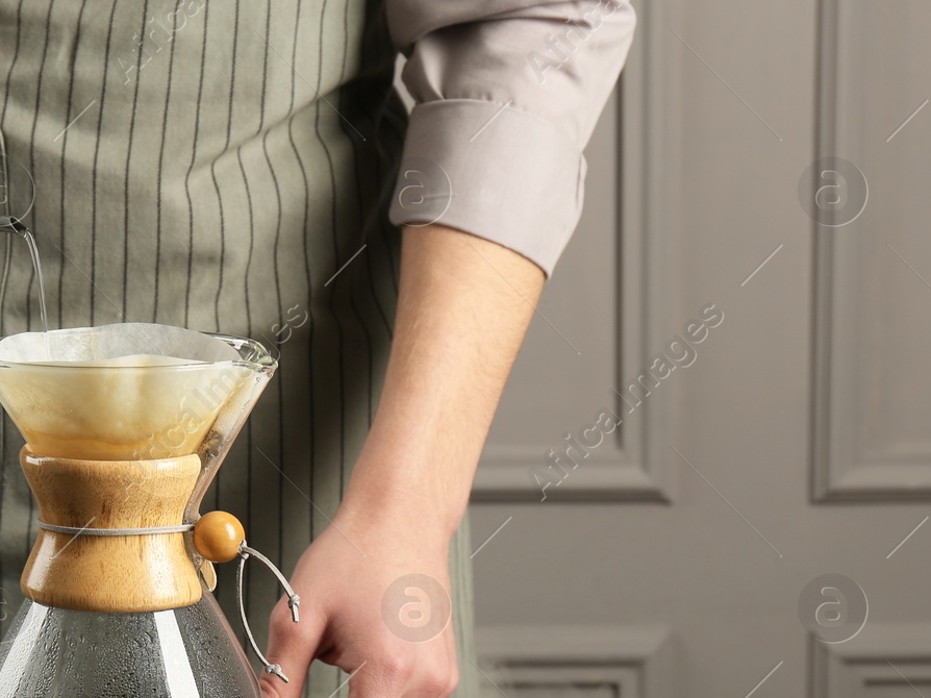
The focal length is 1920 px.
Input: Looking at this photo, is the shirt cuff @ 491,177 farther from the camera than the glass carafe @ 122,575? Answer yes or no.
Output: Yes
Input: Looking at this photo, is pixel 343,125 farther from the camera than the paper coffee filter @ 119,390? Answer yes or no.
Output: Yes
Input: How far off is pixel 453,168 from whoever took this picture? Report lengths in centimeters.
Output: Approx. 115.2 centimeters
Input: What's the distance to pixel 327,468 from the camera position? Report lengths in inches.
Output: Approx. 48.8 inches
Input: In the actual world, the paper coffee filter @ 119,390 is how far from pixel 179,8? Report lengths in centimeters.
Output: Approx. 44.3 centimeters
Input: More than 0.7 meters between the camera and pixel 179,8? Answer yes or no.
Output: Yes
